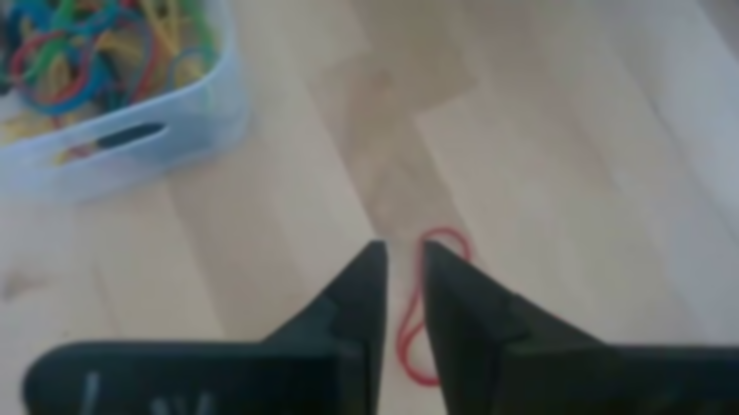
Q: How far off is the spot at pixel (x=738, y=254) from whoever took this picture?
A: about 9.4 inches
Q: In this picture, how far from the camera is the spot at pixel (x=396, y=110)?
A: about 9.5 inches
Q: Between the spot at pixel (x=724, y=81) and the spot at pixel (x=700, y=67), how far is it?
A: about 0.7 inches
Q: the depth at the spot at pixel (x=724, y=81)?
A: about 10.3 inches
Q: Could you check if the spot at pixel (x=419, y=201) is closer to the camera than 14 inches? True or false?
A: true
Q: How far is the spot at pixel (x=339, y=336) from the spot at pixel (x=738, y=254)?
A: about 11.0 inches
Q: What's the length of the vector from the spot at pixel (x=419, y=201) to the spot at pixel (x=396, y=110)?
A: about 2.2 inches
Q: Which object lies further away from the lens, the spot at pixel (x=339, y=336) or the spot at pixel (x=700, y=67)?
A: the spot at pixel (x=700, y=67)
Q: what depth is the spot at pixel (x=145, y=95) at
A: about 8.3 inches
